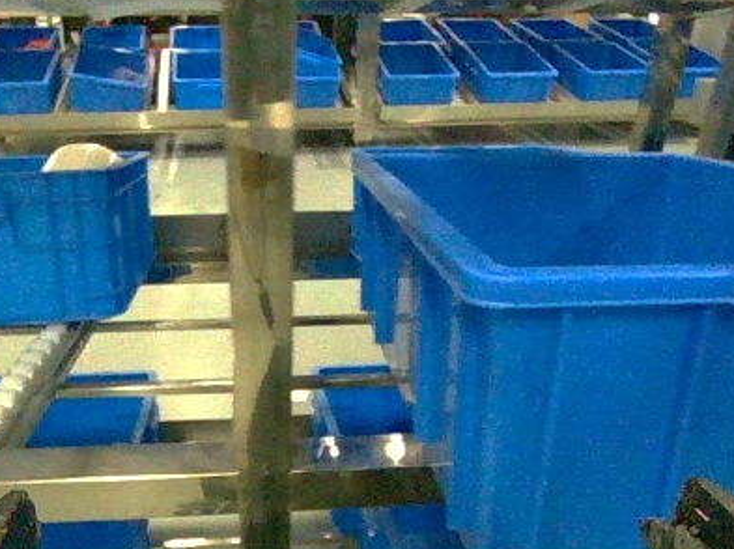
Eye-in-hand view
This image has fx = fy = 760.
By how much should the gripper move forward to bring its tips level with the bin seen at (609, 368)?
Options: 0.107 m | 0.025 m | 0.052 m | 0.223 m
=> 0.223 m
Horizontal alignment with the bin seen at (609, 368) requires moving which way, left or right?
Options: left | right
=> right
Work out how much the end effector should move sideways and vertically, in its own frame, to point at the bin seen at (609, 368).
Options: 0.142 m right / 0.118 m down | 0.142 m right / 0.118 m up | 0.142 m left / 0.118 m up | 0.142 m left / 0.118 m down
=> 0.142 m right / 0.118 m down
